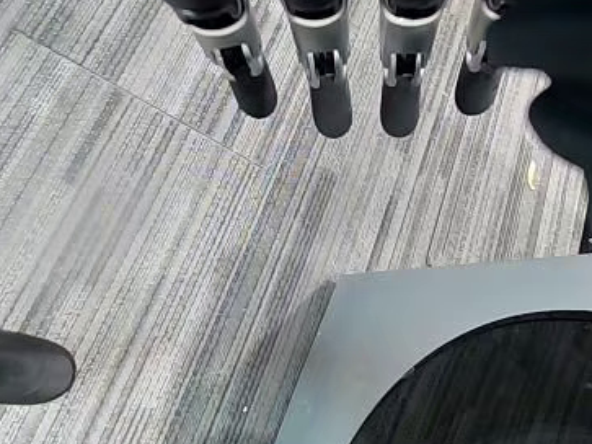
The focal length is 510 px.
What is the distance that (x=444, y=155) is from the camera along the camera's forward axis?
799 millimetres

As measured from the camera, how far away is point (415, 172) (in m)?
0.767

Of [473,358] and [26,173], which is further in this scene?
[26,173]

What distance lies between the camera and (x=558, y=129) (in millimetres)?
59

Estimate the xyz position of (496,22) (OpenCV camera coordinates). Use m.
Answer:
(0.026, -0.026, 0.062)

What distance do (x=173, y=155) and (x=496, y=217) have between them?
1.750ft

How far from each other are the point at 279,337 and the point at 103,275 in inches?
8.30

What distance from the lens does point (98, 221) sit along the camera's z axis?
58.1 centimetres

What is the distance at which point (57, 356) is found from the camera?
0.541 m

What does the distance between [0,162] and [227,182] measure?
22.3 cm

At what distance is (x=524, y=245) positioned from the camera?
862 mm

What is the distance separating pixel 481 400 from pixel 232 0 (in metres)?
0.353

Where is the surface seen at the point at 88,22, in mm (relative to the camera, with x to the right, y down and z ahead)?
(-226, -223, 603)

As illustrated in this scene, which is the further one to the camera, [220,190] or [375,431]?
[220,190]

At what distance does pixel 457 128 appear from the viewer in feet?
2.694

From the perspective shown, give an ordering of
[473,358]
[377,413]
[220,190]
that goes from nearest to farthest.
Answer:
1. [473,358]
2. [377,413]
3. [220,190]

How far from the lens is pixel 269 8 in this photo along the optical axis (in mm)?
692

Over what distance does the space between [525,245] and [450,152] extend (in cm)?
23.0

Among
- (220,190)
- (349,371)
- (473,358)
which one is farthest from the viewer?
(220,190)

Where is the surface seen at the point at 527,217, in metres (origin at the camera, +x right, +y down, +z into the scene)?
(0.418, -0.007, 0.873)

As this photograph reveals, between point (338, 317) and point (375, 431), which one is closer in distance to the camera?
point (375, 431)

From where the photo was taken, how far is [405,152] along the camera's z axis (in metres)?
0.761

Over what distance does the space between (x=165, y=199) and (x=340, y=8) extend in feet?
1.652
